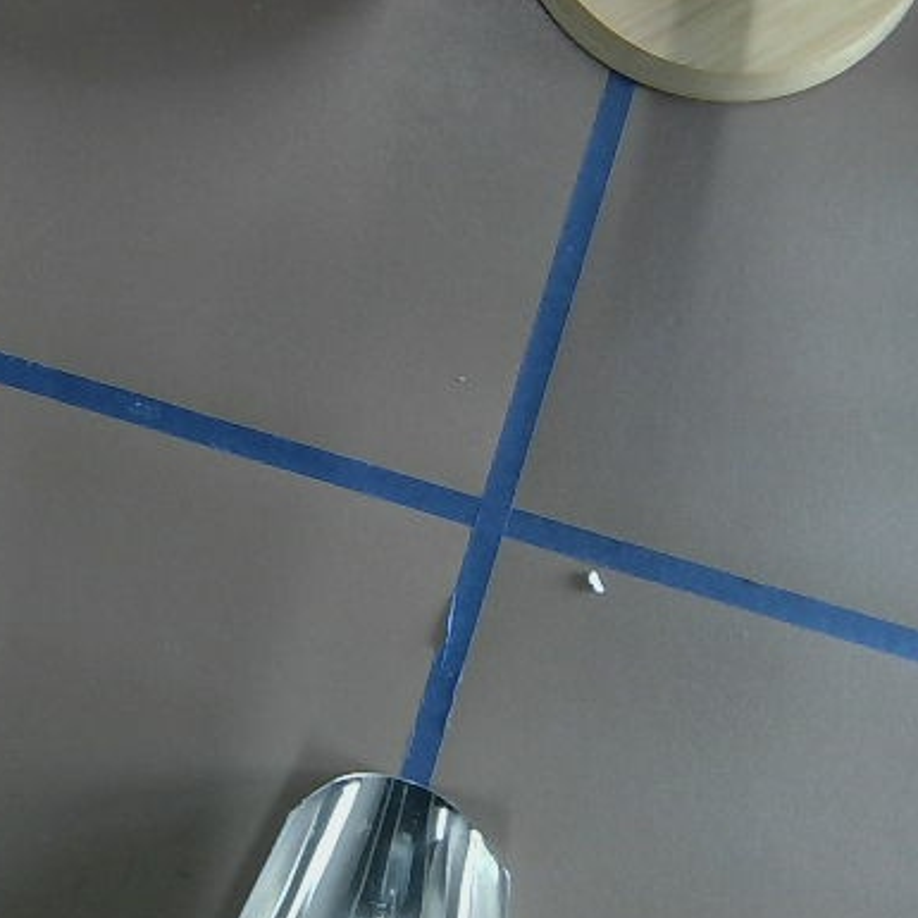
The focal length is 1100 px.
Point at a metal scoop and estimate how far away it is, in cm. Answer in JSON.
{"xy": [377, 902], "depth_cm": 33.3}
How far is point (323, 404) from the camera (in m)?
0.365
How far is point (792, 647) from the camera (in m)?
0.360
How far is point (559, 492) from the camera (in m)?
0.364
